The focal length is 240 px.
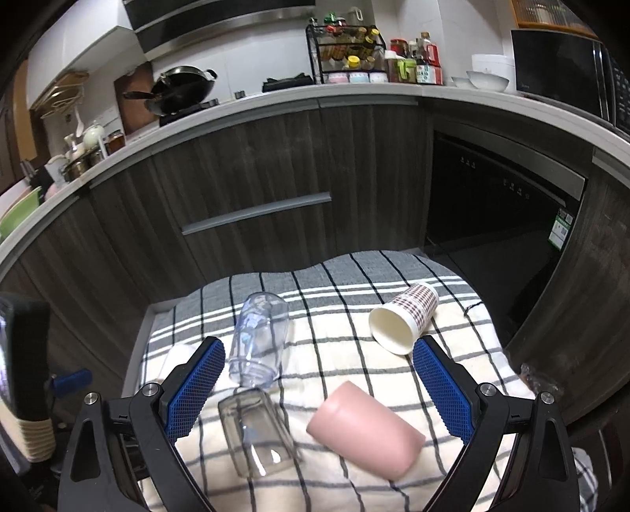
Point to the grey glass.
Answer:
(255,433)

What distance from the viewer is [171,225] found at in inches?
31.64

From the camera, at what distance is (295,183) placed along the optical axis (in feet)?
2.665

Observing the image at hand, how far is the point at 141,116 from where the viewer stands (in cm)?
87.3

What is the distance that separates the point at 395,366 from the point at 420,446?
0.129 metres

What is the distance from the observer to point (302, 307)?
1.283ft

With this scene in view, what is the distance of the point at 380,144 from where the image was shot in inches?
29.87

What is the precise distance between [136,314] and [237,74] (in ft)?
4.276

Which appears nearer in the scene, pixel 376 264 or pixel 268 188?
pixel 376 264

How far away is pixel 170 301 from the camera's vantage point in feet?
3.396

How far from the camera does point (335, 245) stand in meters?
1.005

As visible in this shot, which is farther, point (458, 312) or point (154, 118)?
point (154, 118)

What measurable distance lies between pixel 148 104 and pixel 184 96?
0.164 meters

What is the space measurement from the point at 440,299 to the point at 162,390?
390mm

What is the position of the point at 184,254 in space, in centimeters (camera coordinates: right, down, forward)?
(-55.4, -6.9, 89.3)

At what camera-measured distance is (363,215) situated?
93.6 centimetres

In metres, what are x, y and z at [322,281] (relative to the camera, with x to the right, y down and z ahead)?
(0.007, 0.018, 0.434)

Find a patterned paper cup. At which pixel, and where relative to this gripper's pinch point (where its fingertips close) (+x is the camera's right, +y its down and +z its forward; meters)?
(405, 319), offset (0.100, 0.020, 0.136)

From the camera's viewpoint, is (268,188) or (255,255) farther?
(255,255)
